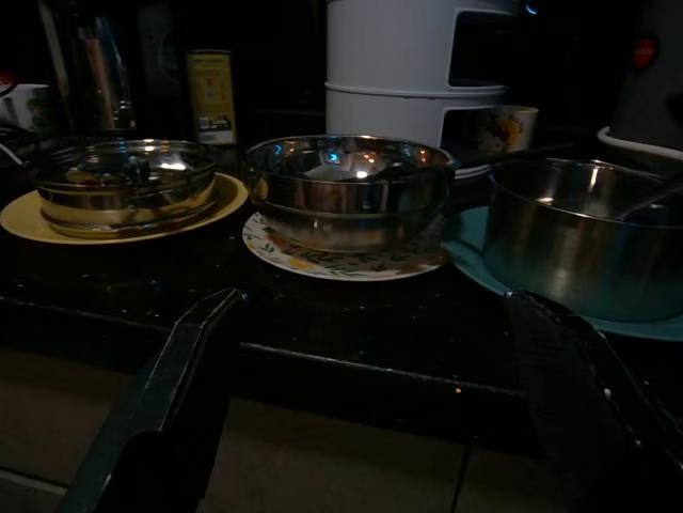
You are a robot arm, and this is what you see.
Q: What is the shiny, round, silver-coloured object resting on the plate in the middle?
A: It is a metal bowl.
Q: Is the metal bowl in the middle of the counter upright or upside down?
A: It is upright.
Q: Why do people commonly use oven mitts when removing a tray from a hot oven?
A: People use oven mitts to protect their hands from burns.
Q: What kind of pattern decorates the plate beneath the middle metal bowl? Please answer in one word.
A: Floral
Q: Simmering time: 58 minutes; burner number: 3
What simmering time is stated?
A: The stated simmering time is 58 minutes.
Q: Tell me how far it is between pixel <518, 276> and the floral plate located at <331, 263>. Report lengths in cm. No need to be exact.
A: 14
